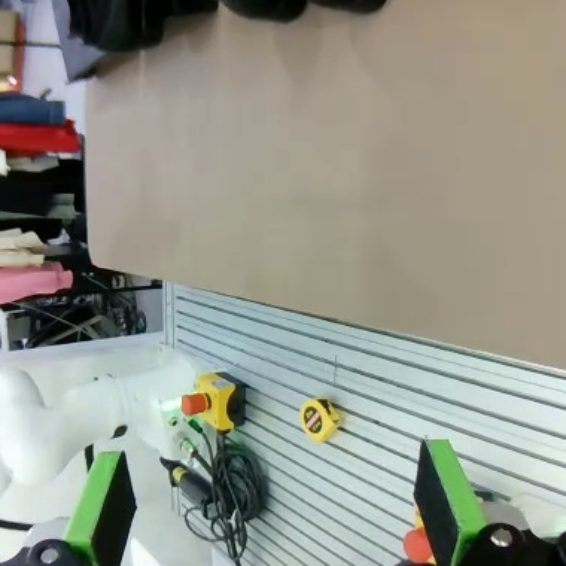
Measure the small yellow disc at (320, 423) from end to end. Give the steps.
True size: about 6.2 cm
Endpoints: (320, 398), (320, 441)
Apparent size = 441 - 398 = 43 px
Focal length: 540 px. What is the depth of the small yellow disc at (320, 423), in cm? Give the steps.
Depth = focal length * true size / apparent size = 540 * 6.2 / 43 = 77.9 cm
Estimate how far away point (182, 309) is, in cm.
108.5
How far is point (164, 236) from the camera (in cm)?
80.9
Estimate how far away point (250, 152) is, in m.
0.61
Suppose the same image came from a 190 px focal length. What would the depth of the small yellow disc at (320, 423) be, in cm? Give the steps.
Depth = focal length * true size / apparent size = 190 * 6.2 / 43 = 27.4 cm
